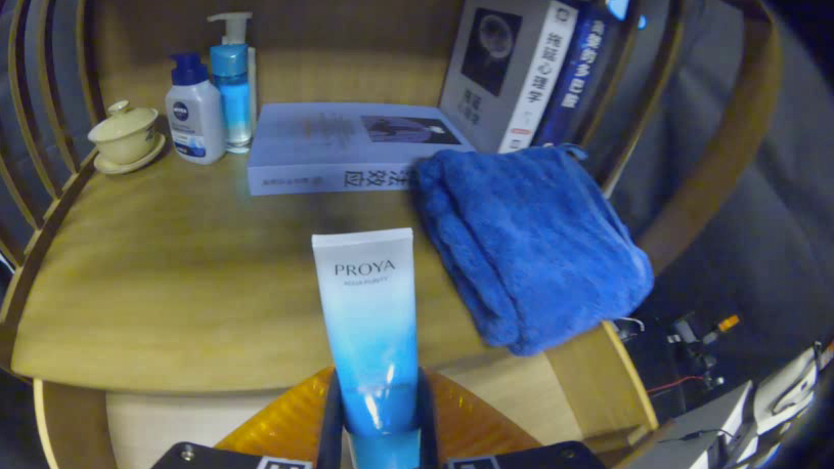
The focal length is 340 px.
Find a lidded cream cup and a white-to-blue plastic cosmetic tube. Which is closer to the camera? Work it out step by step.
Lidded cream cup: at (127, 136), depth: about 24.2 cm
White-to-blue plastic cosmetic tube: at (367, 332), depth: about 12.1 cm
Compare the depths: 12.1 < 24.2
Closer: white-to-blue plastic cosmetic tube
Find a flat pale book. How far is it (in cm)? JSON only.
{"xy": [340, 146], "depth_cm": 30.3}
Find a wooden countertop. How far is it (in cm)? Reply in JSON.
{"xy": [170, 276], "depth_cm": 21.2}
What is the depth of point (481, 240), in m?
0.204
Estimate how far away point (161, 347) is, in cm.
17.4
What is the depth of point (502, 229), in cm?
19.9
